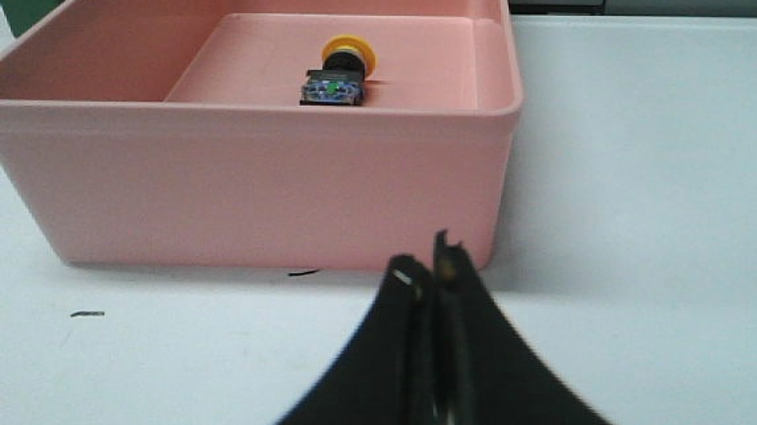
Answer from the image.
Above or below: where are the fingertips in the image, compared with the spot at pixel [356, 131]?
below
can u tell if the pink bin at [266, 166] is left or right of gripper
left
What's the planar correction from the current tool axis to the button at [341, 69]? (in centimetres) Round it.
left by 6 centimetres, then down by 5 centimetres
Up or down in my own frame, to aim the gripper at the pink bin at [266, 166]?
down
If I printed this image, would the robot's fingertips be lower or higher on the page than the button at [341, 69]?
lower
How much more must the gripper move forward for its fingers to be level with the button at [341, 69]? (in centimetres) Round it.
32 centimetres
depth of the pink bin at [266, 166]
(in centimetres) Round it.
28 centimetres
